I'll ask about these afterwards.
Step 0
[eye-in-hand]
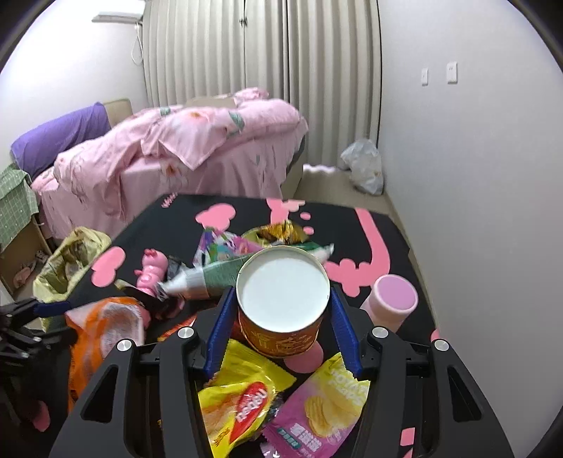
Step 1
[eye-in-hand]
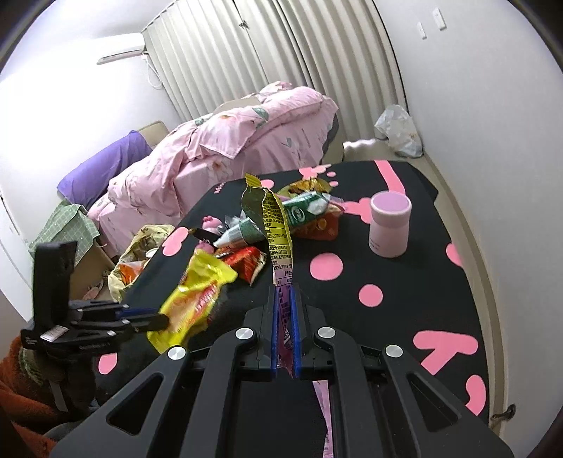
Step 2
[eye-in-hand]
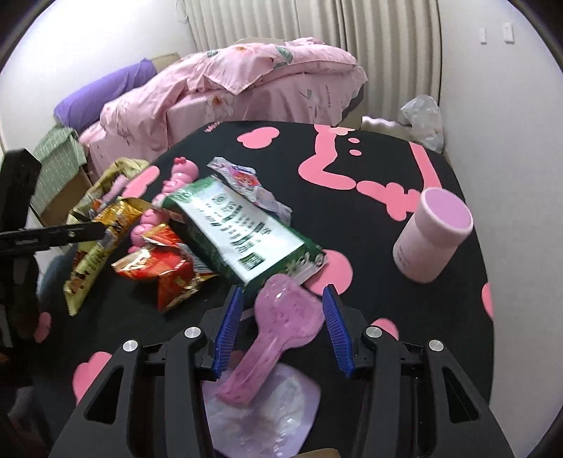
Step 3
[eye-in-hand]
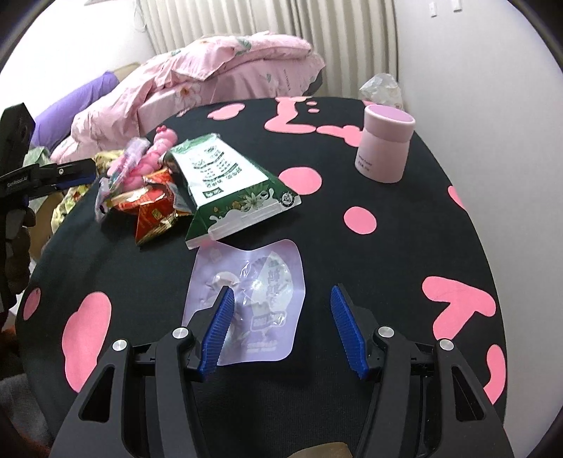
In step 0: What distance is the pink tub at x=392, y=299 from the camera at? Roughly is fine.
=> Approximately 7 inches.
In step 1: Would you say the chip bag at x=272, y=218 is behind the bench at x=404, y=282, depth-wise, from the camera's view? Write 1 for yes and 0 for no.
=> 0
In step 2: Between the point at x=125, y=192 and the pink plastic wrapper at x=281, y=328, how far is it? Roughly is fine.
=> Approximately 13 inches.
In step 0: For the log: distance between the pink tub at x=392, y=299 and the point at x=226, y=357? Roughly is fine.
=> I'd say 6 inches.
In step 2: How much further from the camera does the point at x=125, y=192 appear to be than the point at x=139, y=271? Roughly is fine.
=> Estimated 5 inches.
